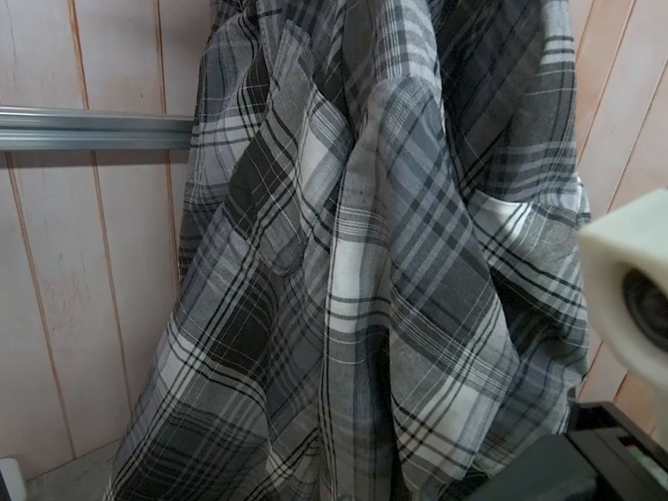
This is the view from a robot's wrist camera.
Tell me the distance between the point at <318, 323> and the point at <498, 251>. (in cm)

11.1cm

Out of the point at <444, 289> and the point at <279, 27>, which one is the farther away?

The point at <279, 27>

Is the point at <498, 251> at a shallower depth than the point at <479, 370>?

No

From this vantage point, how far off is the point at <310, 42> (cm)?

22.3cm

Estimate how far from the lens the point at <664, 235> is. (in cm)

6.8cm

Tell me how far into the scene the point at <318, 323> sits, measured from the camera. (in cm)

23.6cm

